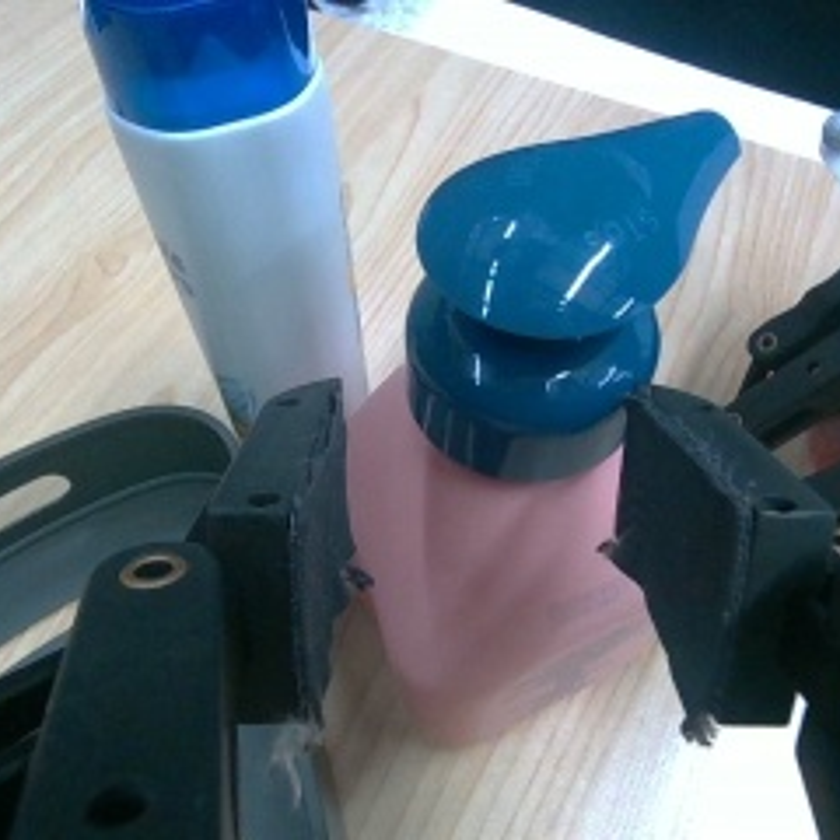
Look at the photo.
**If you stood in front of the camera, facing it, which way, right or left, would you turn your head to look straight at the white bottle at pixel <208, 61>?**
Right.

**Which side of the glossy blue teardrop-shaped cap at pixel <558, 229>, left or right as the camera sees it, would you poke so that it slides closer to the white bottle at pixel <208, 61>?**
Right.

